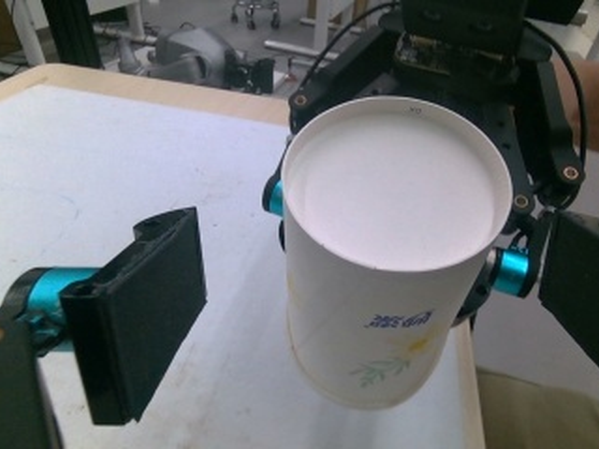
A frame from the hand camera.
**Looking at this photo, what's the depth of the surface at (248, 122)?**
492 millimetres

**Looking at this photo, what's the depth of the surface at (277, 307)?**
283 millimetres

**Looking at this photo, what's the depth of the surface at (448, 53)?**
157 millimetres

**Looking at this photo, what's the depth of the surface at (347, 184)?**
93 millimetres

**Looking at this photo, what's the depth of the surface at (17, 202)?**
354 millimetres

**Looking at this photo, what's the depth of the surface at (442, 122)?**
101 millimetres

